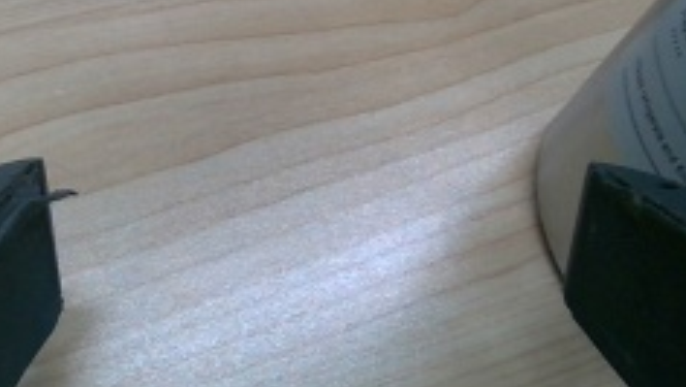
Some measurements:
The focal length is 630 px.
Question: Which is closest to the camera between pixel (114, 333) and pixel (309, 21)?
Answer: The closer one is pixel (114, 333).

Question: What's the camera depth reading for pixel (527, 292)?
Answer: 13.0 centimeters or so.

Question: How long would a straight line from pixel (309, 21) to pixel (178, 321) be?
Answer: Around 8.3 centimeters.

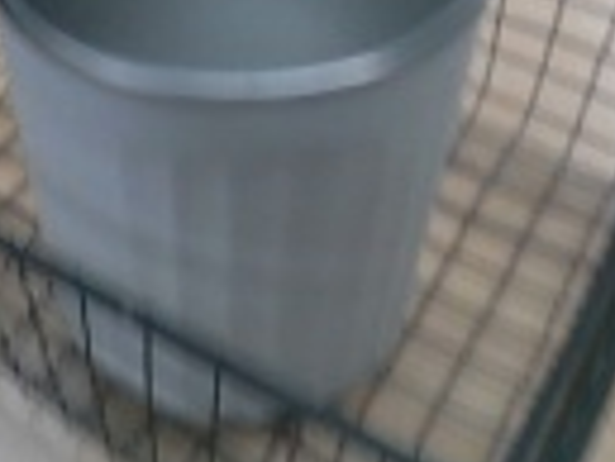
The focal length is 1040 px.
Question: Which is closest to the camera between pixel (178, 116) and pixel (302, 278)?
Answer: The closer one is pixel (178, 116).

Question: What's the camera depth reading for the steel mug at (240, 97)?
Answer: 15.6 centimeters or so.

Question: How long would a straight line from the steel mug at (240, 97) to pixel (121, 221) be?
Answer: Around 3.9 centimeters.

